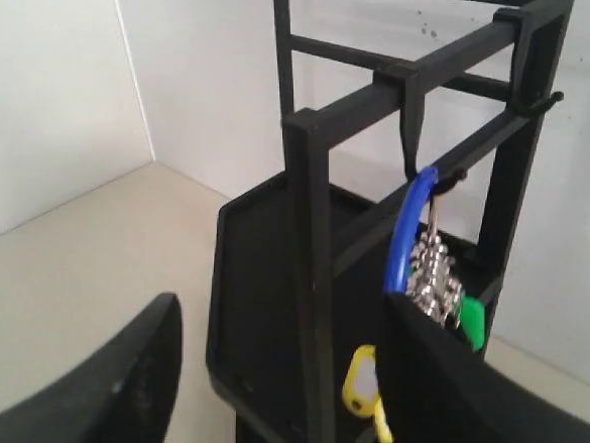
Measured from the camera, the point at (x=394, y=341) is 10.5 cm away.
Between the point at (x=340, y=354) and the hook @ (x=449, y=181), the greater distance from the camera belongs to the point at (x=340, y=354).
Measured from the camera, the farther of the point at (x=538, y=207) and the point at (x=24, y=59) is the point at (x=24, y=59).
The distance from the camera to the point at (x=512, y=417) comes out to 7.1 cm.
From the viewpoint of this photo, the point at (x=130, y=86) is 82.2 cm away.
The camera is separated from the point at (x=323, y=186) by 16.4 cm.
